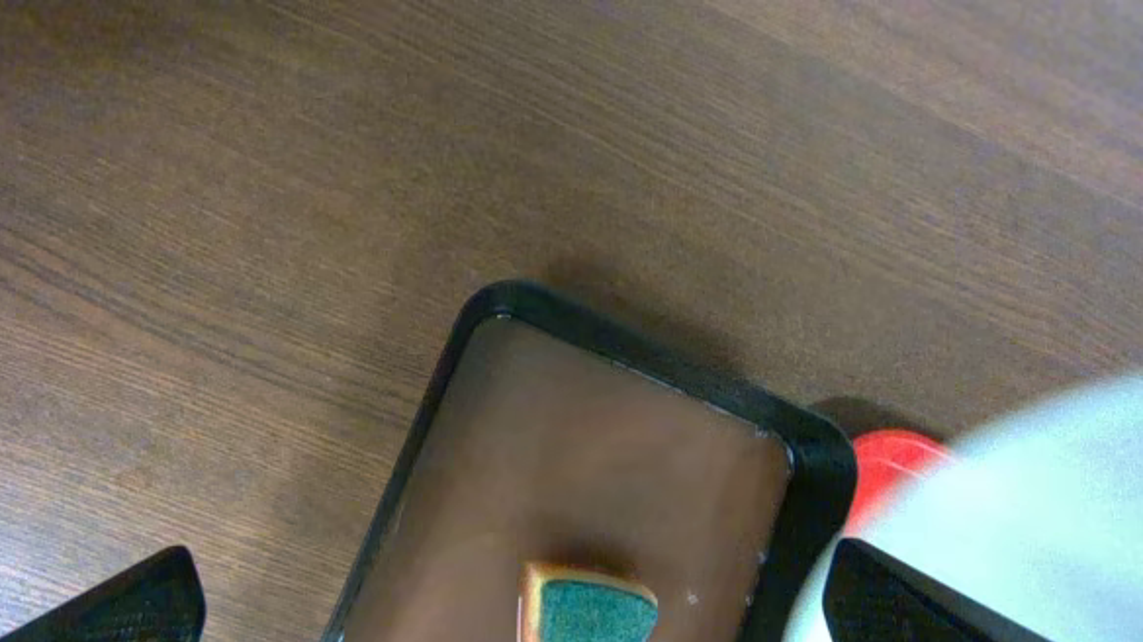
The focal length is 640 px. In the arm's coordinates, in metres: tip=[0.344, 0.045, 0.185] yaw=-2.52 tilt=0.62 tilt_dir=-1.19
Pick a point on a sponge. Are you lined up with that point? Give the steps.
Sponge: at (588, 609)
Where the gripper would land, going straight down: (445, 489)
Error right in the picture ≈ 0.057 m
Error up in the picture ≈ -0.047 m
Picture right, in the arm's axes = (cos(yaw), sin(yaw)) = (cos(-2.52), sin(-2.52)) = (-0.813, -0.582)
Picture up, in the arm's axes = (-sin(yaw), cos(yaw)) = (0.582, -0.813)
Move = error right × picture right + error up × picture up = 0.057 × (-0.813, -0.582) + (-0.047) × (0.582, -0.813) = (-0.074, 0.005) m
New position = tip + move = (0.344, 0.045) + (-0.074, 0.005) = (0.270, 0.050) m
Length of the move = √((-0.074)² + 0.005²) = 0.074 m
Lined up (within 0.02 m)? 0.074 ≥ 0.02, so no
